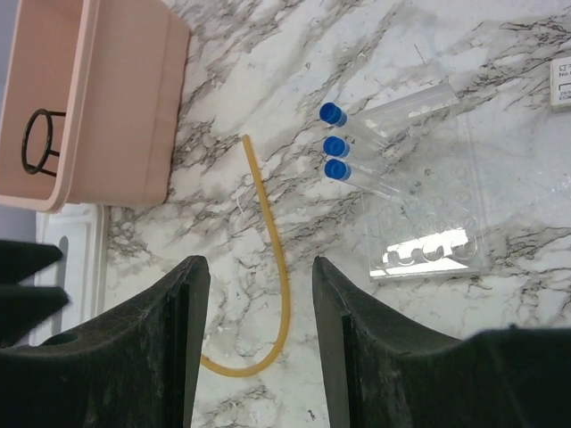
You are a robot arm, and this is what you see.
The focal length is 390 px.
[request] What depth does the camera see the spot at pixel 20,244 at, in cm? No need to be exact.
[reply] 26 centimeters
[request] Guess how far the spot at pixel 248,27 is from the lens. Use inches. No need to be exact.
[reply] 17 inches
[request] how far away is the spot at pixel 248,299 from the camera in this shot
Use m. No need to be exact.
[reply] 0.40 meters
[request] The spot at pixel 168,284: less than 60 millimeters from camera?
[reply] No
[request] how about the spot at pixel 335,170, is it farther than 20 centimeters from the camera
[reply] Yes
